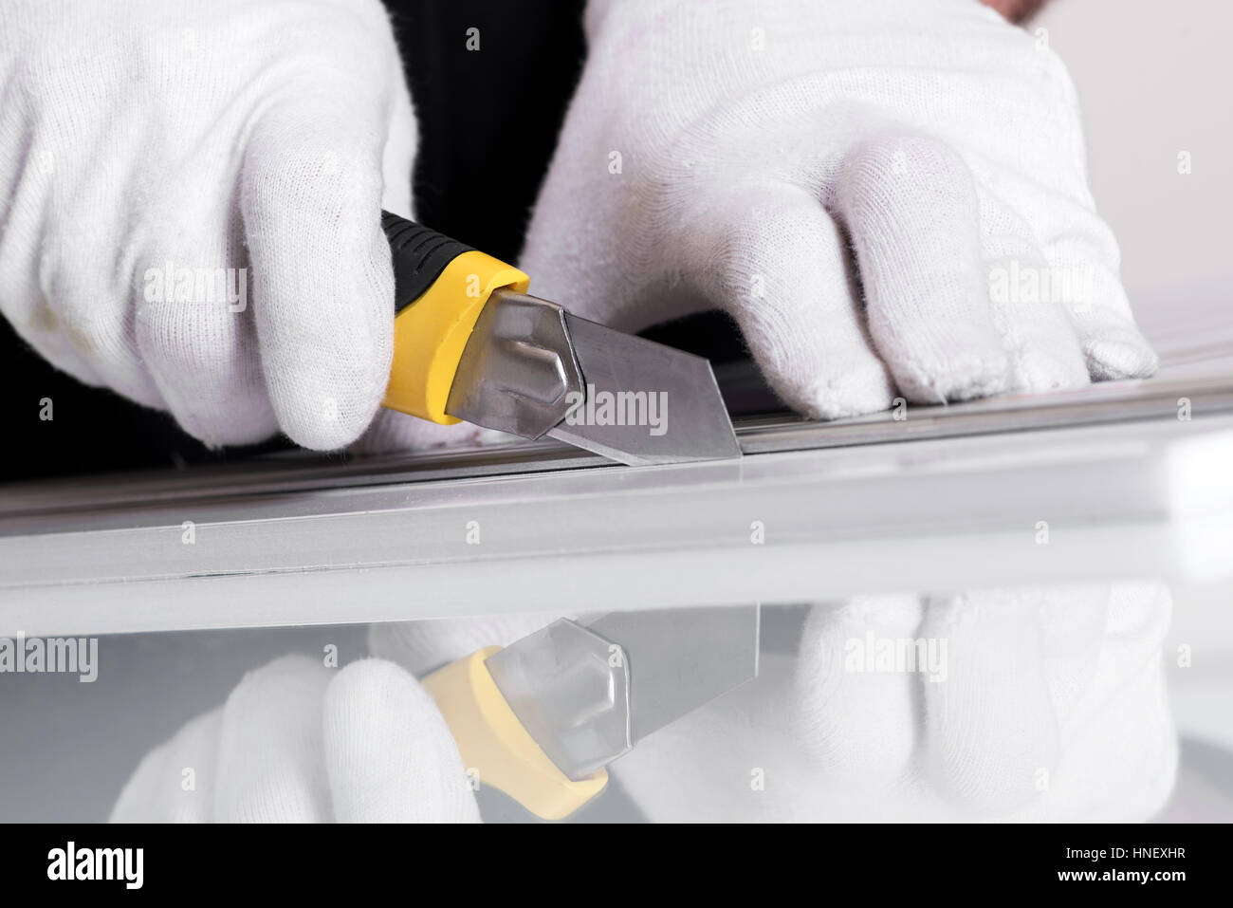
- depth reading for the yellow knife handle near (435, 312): 21.8 centimeters
